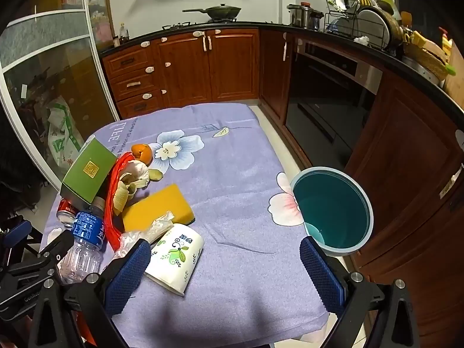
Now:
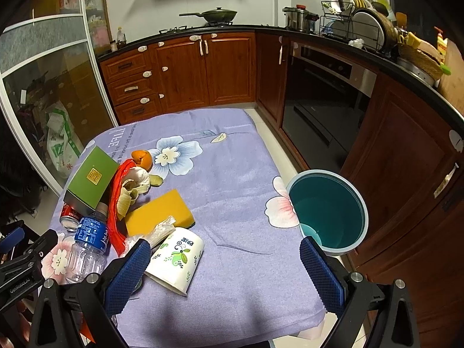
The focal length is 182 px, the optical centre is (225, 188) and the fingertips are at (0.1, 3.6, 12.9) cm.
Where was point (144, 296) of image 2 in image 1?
[140, 294]
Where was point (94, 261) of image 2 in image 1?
[89, 257]
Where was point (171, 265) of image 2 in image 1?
[168, 263]
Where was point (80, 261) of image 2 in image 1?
[75, 257]
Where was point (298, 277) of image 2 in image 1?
[302, 278]
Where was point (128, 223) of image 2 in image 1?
[125, 219]
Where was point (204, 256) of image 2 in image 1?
[203, 255]
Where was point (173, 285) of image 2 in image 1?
[169, 285]
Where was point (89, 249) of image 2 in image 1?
[85, 245]
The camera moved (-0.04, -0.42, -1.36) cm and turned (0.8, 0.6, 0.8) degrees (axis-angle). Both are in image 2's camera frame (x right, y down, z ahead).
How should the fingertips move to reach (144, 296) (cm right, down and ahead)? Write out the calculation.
In image 1: (140, 294)
Lens distortion: too large to triangulate
Estimated depth ≈ 22.2 cm
Right of the camera ≈ -12.3 cm
Down from the camera ≈ 16.4 cm
Offset = (right, down, depth) - fingertips = (-12.3, 16.4, 22.2) - (0.1, 3.6, 12.9) = (-12.4, 12.8, 9.3) cm
Between the fingers? no
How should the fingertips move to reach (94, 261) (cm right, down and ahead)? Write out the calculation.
In image 1: (89, 257)
Lens distortion: too large to triangulate
Estimated depth ≈ 21.8 cm
Right of the camera ≈ -21.1 cm
Down from the camera ≈ 11.7 cm
Offset = (right, down, depth) - fingertips = (-21.1, 11.7, 21.8) - (0.1, 3.6, 12.9) = (-21.2, 8.1, 8.9) cm
Between the fingers? no
